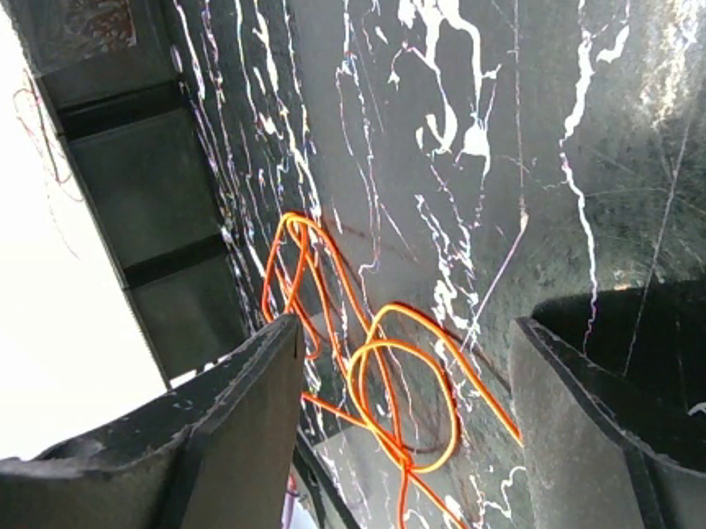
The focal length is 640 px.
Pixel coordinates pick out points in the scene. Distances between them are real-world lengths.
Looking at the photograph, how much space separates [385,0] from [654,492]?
0.404 feet

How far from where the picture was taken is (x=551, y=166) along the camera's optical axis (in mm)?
116

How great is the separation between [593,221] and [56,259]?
763 mm

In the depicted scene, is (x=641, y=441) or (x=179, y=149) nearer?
(x=641, y=441)

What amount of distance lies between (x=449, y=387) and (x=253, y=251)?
0.233m

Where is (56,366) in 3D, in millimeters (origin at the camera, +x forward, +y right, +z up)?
(855, -375, -128)

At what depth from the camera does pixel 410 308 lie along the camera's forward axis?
0.682 feet

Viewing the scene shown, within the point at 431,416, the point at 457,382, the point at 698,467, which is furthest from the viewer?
the point at 431,416

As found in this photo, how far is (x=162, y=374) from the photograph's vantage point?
53.0 cm

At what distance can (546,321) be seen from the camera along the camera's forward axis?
0.139 meters

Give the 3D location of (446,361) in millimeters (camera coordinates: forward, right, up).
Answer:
(197, 29, -30)

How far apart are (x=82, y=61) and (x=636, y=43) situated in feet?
1.128

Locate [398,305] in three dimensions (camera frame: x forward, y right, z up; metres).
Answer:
(0.215, 0.016, -0.014)

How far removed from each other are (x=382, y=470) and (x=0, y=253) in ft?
1.916

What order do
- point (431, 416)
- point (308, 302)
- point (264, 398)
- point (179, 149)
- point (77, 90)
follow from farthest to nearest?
point (179, 149)
point (77, 90)
point (308, 302)
point (431, 416)
point (264, 398)

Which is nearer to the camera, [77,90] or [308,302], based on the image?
[308,302]

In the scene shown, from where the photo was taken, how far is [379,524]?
0.390m

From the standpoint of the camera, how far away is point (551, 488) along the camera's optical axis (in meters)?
0.107

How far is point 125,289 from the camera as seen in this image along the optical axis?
461mm

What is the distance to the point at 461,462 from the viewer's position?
220 millimetres

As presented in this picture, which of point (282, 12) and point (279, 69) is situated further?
point (279, 69)

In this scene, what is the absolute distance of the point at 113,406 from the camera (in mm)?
939

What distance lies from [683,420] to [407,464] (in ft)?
0.632
